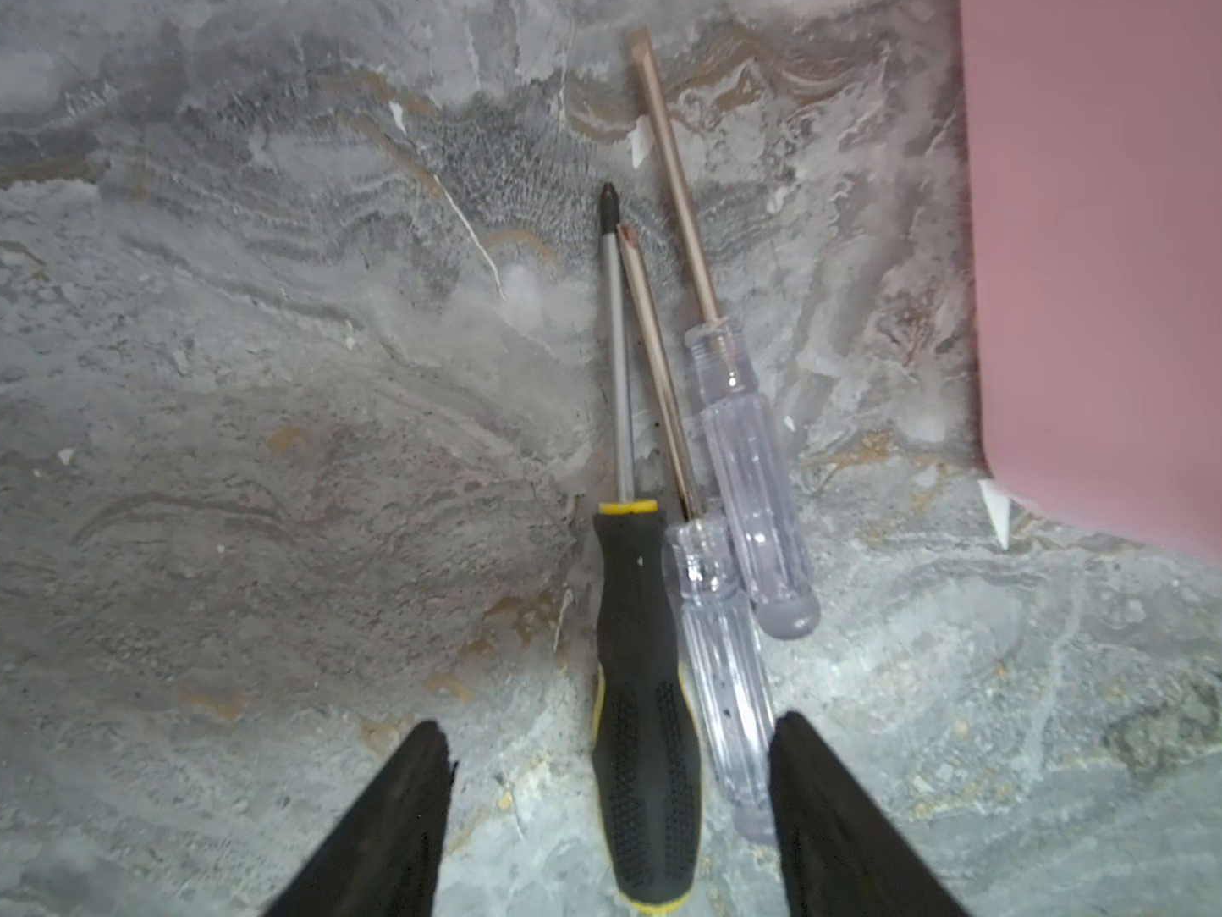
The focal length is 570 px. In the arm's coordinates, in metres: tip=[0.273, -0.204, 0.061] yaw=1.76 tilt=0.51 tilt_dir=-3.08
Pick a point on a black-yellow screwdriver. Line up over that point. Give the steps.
Black-yellow screwdriver: at (642, 693)
Spot straight below the gripper: (590, 668)
Offset right in the image ≈ 0.011 m
Offset up in the image ≈ -0.003 m
Image right, in the arm's axes = (cos(yaw), sin(yaw)) = (cos(1.76), sin(1.76)) = (-0.188, 0.982)
Image up, in the arm's axes = (-sin(yaw), cos(yaw)) = (-0.982, -0.188)
Move = offset right * image right + offset up * image up = 0.011 * (-0.188, 0.982) + (-0.003) * (-0.982, -0.188) = (0.001, 0.011) m
Goal = tip + move = (0.273, -0.204) + (0.001, 0.011) = (0.274, -0.193) m
Length of the move = sqrt(0.001^2 + 0.011^2) = 0.011 m
Lined up before the move (within 0.02 m)? 0.011 < 0.02, so yes
